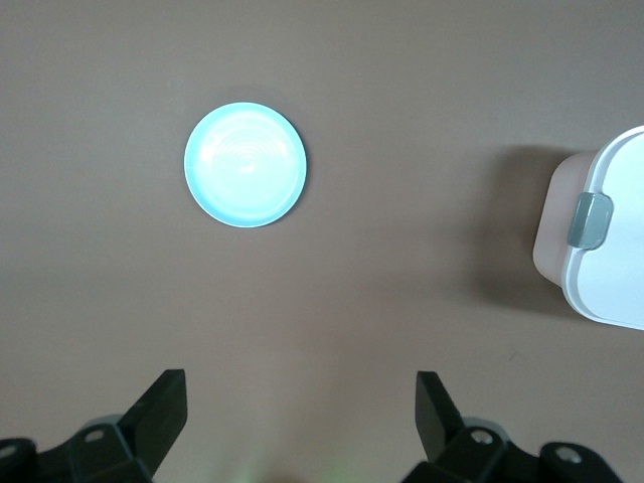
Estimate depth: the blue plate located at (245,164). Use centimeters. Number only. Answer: 59.2
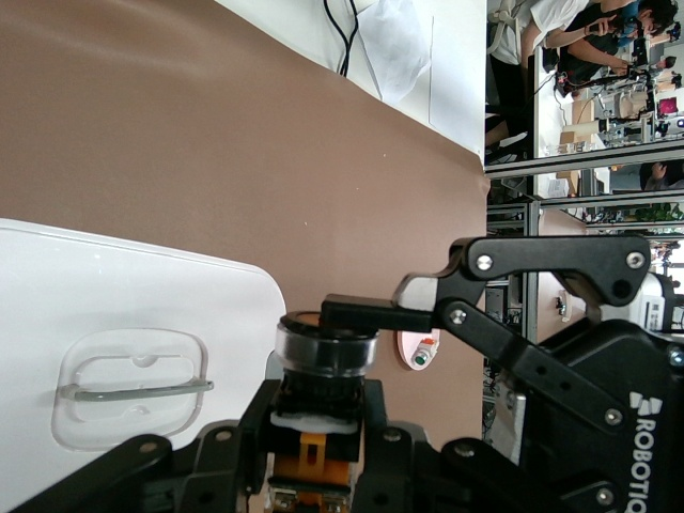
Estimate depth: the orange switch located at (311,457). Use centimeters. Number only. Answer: 12.1
